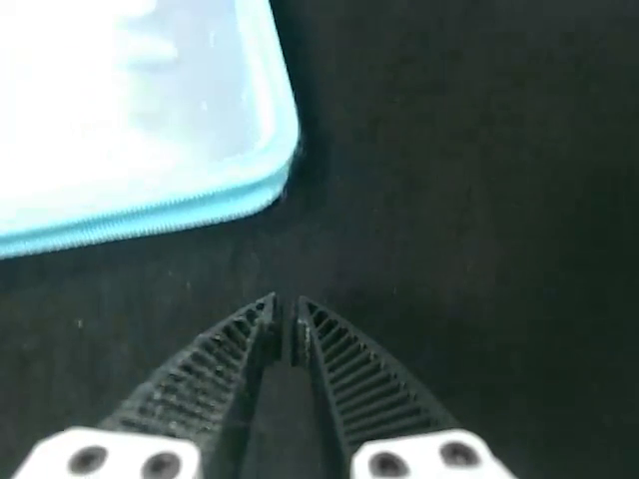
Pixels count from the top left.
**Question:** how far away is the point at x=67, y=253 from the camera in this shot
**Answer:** Approx. 17.4 centimeters.

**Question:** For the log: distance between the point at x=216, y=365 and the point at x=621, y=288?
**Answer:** Approx. 15.2 centimeters.

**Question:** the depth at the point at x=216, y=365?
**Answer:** Approx. 9.9 centimeters.

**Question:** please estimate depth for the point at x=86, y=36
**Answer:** Approx. 19.6 centimeters.

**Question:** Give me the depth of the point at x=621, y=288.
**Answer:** Approx. 16.8 centimeters.

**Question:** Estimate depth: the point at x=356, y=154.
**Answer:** Approx. 18.5 centimeters.

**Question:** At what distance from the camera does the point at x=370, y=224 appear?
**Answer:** Approx. 17.6 centimeters.

